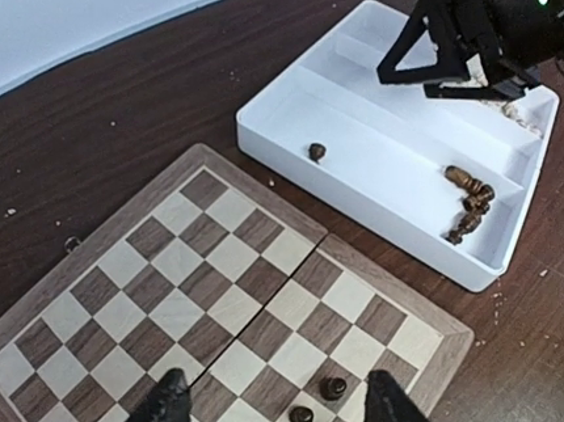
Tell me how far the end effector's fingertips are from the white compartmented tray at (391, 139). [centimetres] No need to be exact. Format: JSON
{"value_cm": 37}
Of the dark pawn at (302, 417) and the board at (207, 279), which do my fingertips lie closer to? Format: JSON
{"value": "dark pawn"}
